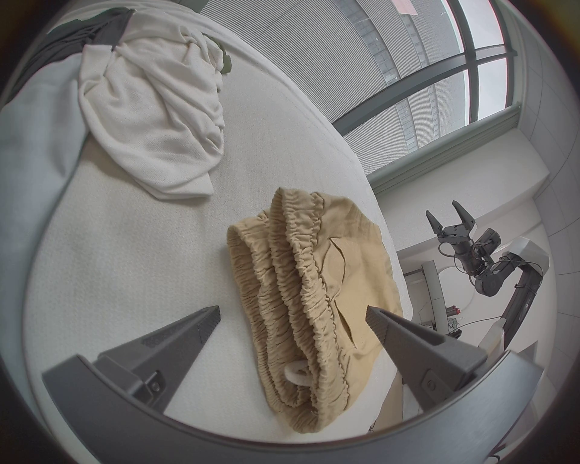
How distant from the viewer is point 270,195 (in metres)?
0.159

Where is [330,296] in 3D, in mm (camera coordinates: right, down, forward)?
(27, 42, 96)

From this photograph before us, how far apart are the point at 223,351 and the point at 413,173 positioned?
2191mm

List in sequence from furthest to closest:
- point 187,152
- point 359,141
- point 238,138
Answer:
point 359,141
point 238,138
point 187,152

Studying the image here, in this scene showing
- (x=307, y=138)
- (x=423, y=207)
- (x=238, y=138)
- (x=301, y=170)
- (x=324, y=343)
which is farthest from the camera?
(x=423, y=207)

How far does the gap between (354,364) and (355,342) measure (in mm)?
26

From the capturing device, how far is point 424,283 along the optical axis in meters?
1.793

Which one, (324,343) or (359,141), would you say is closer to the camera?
(324,343)

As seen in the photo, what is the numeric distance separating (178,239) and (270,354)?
0.089 metres

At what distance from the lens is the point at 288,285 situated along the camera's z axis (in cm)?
8.2

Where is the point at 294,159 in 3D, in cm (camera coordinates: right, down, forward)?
(0.9, -11.4, 23.3)

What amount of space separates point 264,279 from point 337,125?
59.38 inches

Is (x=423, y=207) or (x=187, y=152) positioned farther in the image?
(x=423, y=207)

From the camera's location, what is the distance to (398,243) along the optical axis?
165.8cm

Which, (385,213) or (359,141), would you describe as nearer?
(359,141)

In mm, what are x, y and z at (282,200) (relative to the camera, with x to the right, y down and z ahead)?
(-4, -18, 89)

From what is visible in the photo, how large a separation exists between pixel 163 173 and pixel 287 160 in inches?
6.67

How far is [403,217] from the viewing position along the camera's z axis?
1643 mm

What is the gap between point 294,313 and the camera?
79 millimetres

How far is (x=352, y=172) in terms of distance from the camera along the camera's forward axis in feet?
2.009

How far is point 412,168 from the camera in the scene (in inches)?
55.71

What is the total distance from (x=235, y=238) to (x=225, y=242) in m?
0.017

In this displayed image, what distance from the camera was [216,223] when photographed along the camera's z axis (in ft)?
0.341
